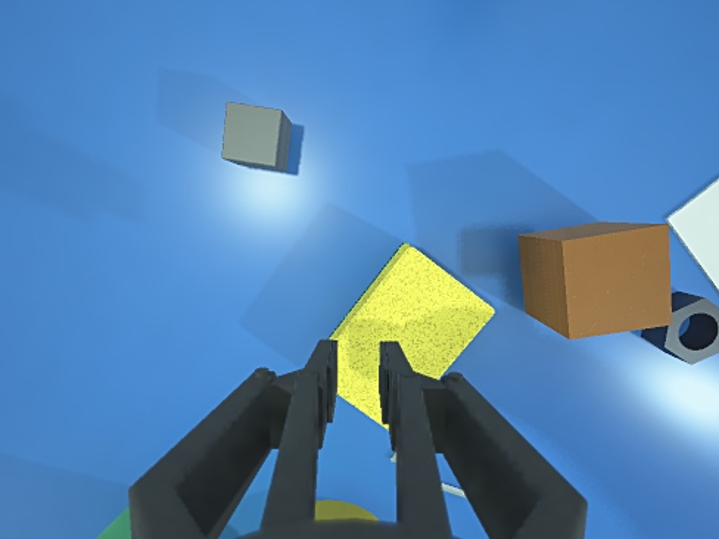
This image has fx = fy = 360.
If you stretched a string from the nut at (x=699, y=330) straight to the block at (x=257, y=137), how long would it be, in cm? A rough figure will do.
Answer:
~31cm.
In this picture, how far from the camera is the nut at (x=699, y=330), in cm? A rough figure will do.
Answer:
~25cm.
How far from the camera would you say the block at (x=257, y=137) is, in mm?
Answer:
~206mm.
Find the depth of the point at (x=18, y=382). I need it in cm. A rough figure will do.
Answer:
~26cm.
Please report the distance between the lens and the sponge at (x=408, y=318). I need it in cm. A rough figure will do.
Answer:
~22cm.
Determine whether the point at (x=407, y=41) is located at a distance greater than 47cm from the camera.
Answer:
No.
